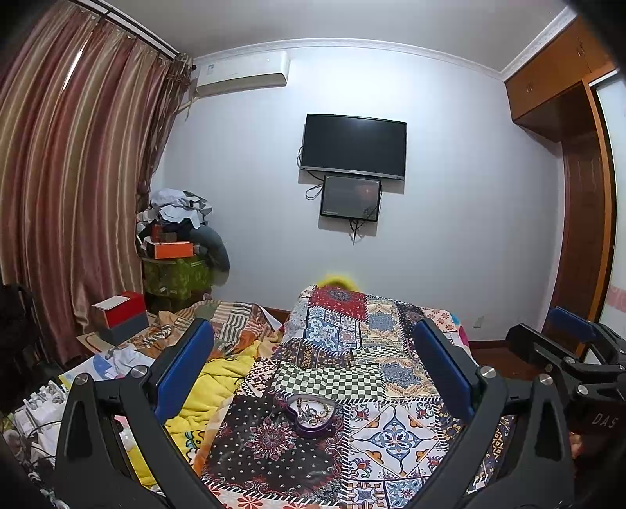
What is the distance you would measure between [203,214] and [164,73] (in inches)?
57.58

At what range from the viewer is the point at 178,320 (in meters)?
0.940

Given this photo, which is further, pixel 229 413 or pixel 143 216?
pixel 143 216

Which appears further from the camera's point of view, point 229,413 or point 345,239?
point 345,239

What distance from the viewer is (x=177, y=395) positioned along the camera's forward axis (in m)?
0.071

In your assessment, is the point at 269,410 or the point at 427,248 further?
the point at 427,248

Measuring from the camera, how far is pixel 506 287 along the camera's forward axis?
60.99 inches

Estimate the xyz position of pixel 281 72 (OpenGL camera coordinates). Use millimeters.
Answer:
(-255, 1385, -1469)

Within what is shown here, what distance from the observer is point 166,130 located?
1.693 meters

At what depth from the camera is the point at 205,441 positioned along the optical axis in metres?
0.322

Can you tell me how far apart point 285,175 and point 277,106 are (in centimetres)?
59.5

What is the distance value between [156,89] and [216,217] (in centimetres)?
136.0

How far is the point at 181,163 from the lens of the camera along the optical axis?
182.0 cm

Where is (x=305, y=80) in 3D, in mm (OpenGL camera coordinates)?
(-70, 1374, -1579)

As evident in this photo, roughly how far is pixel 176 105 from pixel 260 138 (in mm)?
983

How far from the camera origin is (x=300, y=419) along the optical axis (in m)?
0.373

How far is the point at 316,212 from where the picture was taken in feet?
5.630
